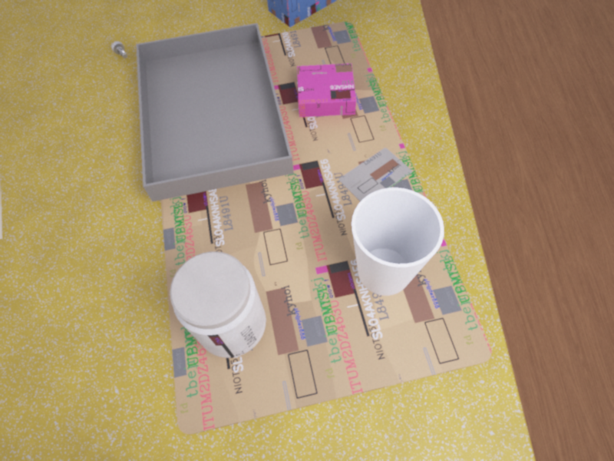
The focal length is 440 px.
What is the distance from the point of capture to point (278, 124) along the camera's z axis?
0.640 m

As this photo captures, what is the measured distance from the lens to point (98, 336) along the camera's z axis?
50.3cm

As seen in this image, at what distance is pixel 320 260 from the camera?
53.6 cm

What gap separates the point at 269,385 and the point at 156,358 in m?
0.130

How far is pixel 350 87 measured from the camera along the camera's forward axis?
63.6 cm

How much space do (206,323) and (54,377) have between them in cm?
22.6

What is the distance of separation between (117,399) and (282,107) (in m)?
0.440

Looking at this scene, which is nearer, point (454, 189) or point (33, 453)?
point (33, 453)

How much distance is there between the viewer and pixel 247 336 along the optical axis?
44.5 centimetres

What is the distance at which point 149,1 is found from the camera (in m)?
0.799

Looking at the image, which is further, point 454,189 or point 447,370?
point 454,189

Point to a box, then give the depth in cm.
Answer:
(326,90), 63.4 cm

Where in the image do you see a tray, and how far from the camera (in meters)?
(209,113), 0.654 meters

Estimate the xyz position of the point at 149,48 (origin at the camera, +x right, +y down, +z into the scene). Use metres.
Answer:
(-0.248, -0.285, 0.695)

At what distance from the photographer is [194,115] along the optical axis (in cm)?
65.3

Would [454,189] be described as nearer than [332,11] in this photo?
Yes

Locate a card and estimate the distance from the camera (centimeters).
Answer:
(375, 174), 59.3 centimeters

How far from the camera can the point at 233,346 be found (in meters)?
0.444

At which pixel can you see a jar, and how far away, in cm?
[218,303], 39.3 cm

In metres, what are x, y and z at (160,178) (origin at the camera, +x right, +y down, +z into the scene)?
(-0.198, -0.070, 0.600)

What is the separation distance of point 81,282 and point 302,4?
1.799 ft
